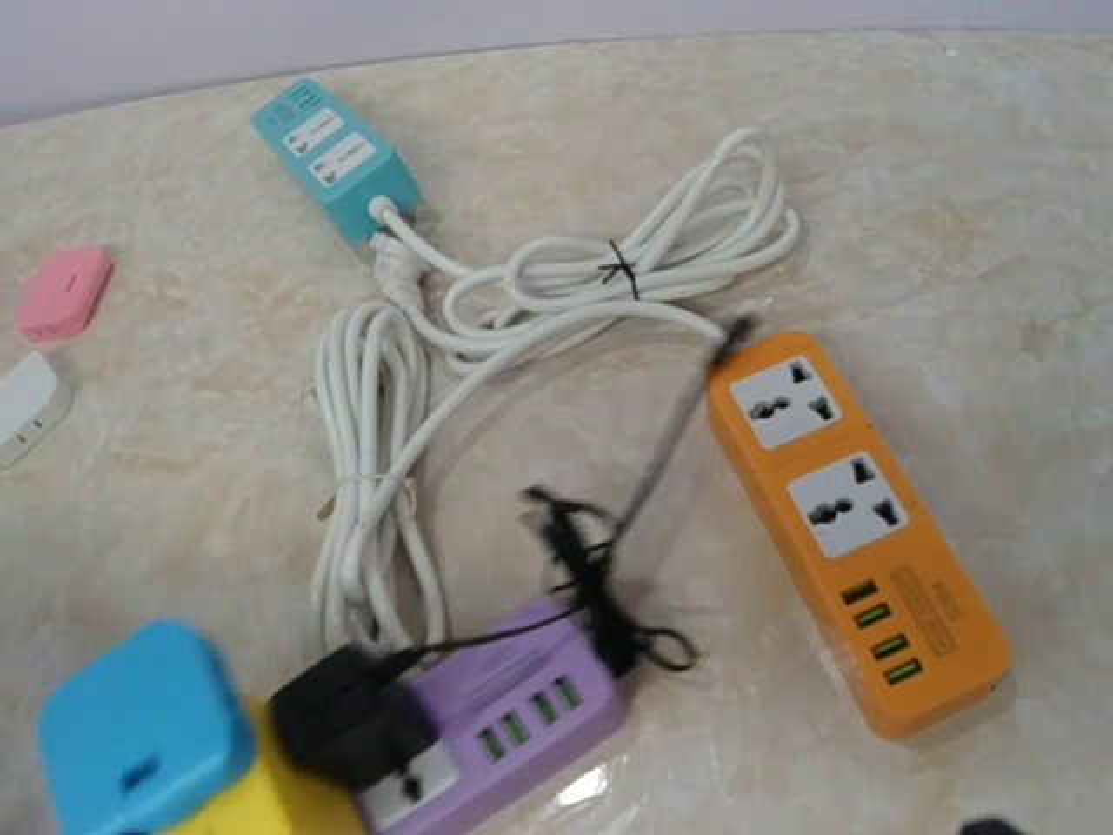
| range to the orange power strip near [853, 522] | 30 cm |
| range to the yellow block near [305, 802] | 25 cm |
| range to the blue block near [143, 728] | 24 cm |
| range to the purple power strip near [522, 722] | 29 cm |
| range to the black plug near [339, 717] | 26 cm |
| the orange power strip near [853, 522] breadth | 5 cm |
